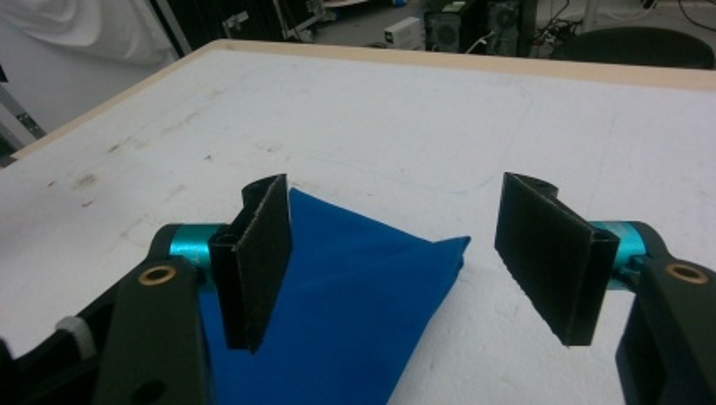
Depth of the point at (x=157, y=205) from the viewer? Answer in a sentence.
The point at (x=157, y=205) has a depth from the camera of 0.369 m.

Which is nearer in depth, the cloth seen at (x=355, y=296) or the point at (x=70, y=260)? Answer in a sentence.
Of the cloth seen at (x=355, y=296) and the point at (x=70, y=260), nearest the camera position is the cloth seen at (x=355, y=296).

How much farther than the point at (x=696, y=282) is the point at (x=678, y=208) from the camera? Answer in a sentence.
The extra depth of the point at (x=678, y=208) over the point at (x=696, y=282) is 0.181 m.

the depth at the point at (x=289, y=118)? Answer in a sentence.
The estimated depth of the point at (x=289, y=118) from the camera is 0.438 m.

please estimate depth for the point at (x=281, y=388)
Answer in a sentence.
From where the picture was taken, the point at (x=281, y=388) is about 0.209 m away.

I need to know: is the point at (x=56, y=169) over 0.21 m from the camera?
yes

